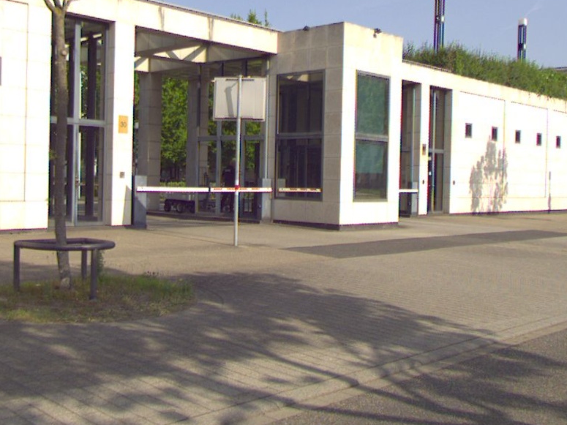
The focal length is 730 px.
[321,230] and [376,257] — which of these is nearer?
[376,257]

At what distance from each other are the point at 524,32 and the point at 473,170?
10.8 meters

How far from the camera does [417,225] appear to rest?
2253cm

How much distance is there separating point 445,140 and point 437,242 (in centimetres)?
1335

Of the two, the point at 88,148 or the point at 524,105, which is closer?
the point at 88,148

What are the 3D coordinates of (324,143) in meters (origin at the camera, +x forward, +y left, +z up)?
(20.59, -1.11, 1.88)

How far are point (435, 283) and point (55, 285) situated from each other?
5.77m

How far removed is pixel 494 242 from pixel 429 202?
14010 millimetres

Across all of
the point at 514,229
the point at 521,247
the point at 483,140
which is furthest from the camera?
the point at 483,140

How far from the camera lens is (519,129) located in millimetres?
34548

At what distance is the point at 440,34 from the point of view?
31957 mm

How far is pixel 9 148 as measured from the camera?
1507 cm

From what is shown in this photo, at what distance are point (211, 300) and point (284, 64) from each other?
13.7 metres

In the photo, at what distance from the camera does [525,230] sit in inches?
904

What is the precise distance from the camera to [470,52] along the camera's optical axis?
31.4 meters

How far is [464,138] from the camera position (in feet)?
101

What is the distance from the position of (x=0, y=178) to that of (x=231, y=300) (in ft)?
27.4

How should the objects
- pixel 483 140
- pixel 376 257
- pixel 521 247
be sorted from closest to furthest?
pixel 376 257, pixel 521 247, pixel 483 140

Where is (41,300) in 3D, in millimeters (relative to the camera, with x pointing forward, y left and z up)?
(8006, 2753, -964)

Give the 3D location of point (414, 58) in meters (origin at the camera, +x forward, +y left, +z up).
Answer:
(27.66, -4.78, 5.51)

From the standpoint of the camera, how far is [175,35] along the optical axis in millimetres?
19224

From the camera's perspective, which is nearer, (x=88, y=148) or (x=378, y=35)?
(x=88, y=148)

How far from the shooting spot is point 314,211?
20.9 metres
